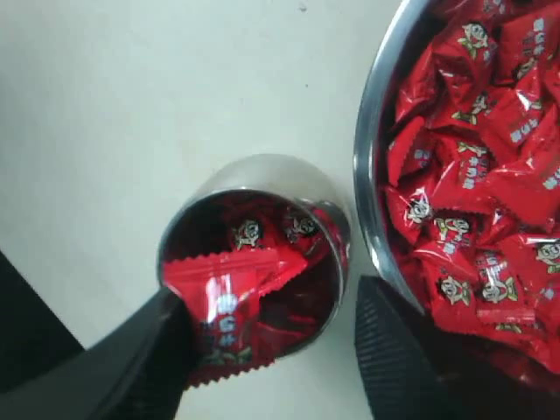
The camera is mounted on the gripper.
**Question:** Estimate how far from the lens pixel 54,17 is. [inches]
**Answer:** Around 8.8 in.

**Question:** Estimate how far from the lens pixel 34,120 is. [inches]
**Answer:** Around 9.3 in.

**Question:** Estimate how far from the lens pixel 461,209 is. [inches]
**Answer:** Around 7.6 in.

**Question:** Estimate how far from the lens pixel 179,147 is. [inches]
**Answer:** Around 9.0 in.

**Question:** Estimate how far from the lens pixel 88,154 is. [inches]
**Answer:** Around 9.3 in.

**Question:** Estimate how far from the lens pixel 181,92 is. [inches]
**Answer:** Around 8.7 in.

